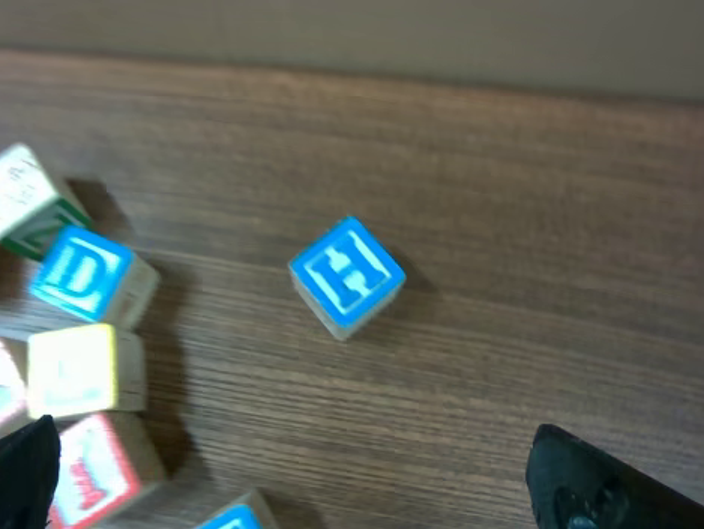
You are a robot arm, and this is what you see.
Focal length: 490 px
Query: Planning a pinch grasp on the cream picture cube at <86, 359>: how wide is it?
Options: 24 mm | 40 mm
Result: 40 mm
